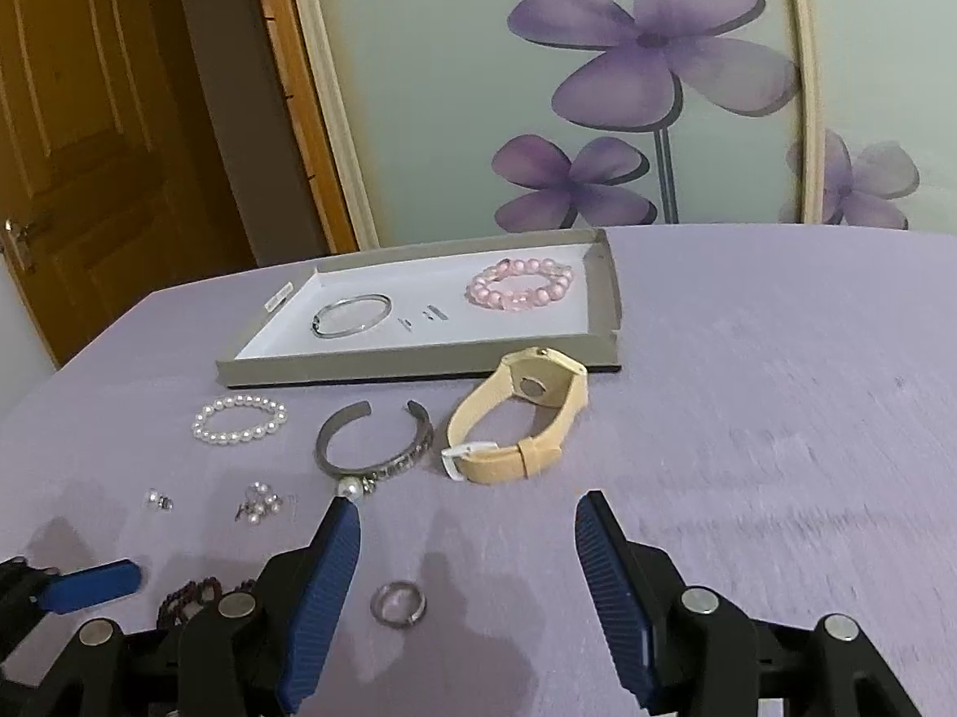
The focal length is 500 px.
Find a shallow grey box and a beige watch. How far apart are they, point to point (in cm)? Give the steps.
Shallow grey box: pixel (593, 347), depth ≈ 28.5 cm
Beige watch: pixel (544, 376), depth ≈ 26.5 cm
Difference across the image ≈ 3.7 cm
Depth difference = 28.5 − 26.5 = 2.0 cm
Straight-line distance = √(difference across the image² + depth difference²) = √(3.7² + 2.0²) = 4.2 cm
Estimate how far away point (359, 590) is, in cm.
20.1
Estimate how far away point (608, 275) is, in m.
0.375
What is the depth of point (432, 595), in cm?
19.4
